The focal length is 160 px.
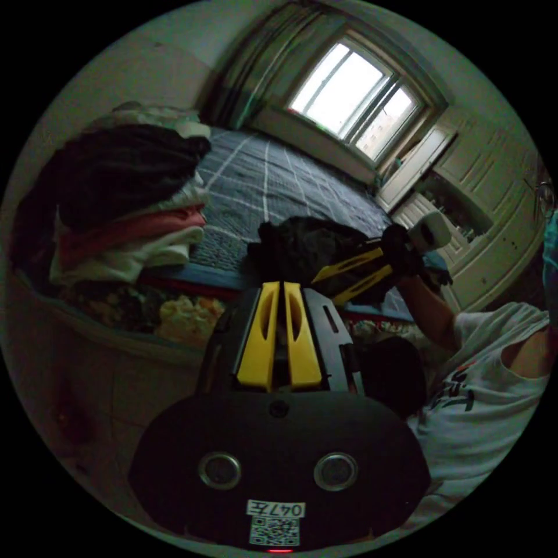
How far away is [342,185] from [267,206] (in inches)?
72.35

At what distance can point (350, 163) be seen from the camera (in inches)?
82.60

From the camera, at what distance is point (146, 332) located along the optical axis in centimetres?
23.7

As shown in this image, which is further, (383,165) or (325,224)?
(383,165)

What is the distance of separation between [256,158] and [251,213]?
757 millimetres

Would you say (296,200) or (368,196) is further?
(368,196)

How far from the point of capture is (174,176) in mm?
242

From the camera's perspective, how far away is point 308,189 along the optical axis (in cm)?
98.4

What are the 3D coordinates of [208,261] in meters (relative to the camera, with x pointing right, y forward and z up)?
(-0.155, 0.330, 0.048)

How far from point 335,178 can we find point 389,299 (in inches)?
77.95

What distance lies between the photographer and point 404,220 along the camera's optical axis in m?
1.848

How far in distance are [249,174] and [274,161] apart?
0.538 metres

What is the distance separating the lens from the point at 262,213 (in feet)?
1.787

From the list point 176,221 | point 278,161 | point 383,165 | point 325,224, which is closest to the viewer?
point 176,221

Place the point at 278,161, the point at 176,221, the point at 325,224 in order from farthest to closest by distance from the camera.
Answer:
the point at 278,161 > the point at 325,224 > the point at 176,221

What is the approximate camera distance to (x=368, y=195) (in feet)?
7.453

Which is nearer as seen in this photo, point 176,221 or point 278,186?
point 176,221

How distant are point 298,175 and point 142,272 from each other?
1.256 meters

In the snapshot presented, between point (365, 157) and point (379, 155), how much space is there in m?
0.356

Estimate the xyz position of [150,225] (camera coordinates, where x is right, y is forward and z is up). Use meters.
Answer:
(-0.238, 0.233, 0.106)

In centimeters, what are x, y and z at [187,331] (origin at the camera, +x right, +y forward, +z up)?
(-17.3, 26.9, -8.7)

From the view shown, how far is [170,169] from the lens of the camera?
8.60 inches

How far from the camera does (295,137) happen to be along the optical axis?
1780mm
